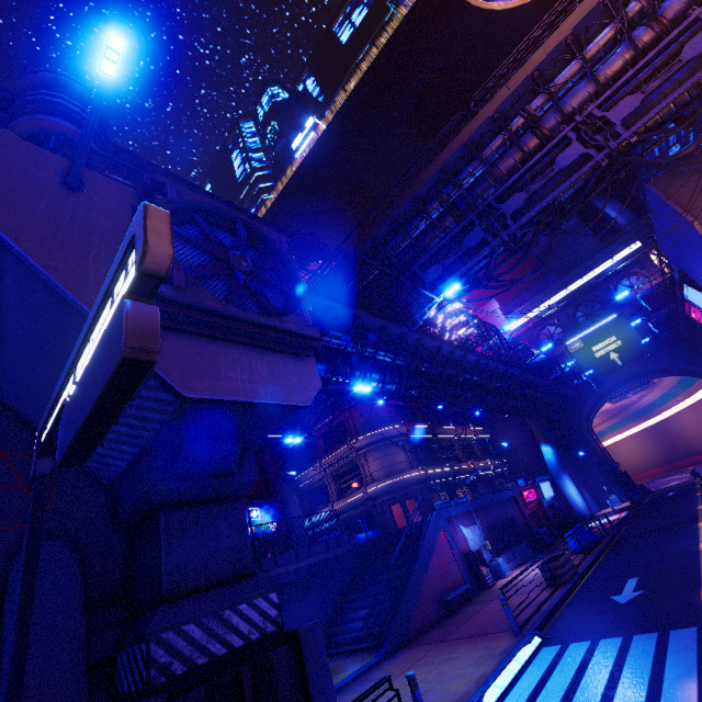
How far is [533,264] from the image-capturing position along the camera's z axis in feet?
194

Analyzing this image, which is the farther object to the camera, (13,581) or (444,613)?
(444,613)

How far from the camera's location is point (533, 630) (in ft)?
37.5

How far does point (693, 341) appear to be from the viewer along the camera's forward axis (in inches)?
1403

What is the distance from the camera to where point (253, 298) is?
9.13 meters

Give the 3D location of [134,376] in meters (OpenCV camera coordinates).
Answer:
(-2.05, 0.24, 3.33)

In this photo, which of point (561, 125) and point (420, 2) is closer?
point (561, 125)

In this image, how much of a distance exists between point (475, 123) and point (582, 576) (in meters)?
21.7

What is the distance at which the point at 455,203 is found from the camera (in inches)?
756

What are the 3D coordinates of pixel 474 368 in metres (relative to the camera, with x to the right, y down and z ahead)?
(8.17, 1.13, 23.25)

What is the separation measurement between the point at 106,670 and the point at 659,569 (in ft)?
59.0

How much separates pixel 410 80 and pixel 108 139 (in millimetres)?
62301

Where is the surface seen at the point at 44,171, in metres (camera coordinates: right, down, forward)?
(-6.63, -3.88, 7.59)

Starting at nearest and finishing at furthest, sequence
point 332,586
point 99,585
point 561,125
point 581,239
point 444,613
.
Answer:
point 99,585, point 561,125, point 444,613, point 332,586, point 581,239

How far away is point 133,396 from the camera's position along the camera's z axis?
385 cm

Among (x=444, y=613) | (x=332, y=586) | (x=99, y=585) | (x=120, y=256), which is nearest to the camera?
(x=120, y=256)

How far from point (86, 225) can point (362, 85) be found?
252 feet

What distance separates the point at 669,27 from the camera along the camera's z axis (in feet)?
45.3

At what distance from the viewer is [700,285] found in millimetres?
19531

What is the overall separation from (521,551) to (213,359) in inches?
1087

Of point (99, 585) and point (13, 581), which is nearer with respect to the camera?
point (13, 581)

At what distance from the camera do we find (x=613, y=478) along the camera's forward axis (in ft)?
130

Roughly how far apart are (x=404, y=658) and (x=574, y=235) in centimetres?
6258
